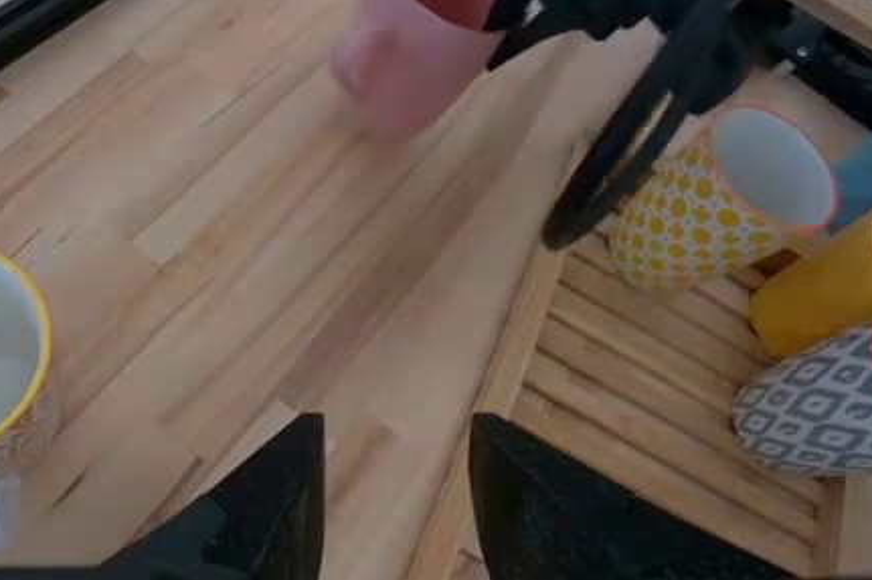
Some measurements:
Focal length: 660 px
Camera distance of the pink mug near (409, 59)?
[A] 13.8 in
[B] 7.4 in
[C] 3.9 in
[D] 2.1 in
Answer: A
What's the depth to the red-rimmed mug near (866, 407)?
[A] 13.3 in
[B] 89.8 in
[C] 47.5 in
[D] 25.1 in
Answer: A
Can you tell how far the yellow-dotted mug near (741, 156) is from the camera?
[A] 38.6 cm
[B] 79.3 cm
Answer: A
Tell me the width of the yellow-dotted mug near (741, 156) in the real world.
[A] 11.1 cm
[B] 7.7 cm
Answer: B
